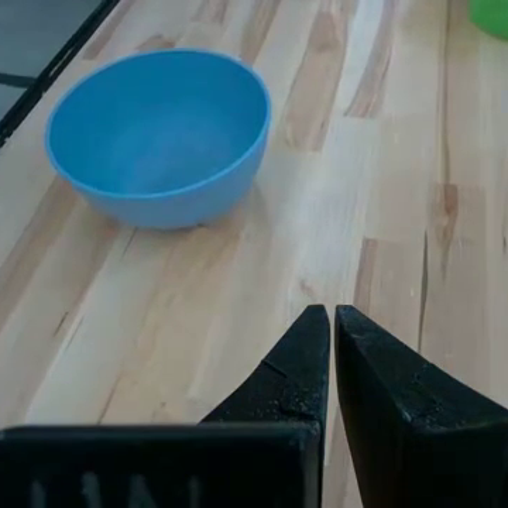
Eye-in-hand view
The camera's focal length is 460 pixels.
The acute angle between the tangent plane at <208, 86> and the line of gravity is 20°.
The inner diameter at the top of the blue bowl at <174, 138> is 14.1 cm.
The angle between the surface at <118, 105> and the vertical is 16°.
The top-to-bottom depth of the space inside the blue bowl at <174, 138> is 6.3 cm.
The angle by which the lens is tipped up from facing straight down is 36°.
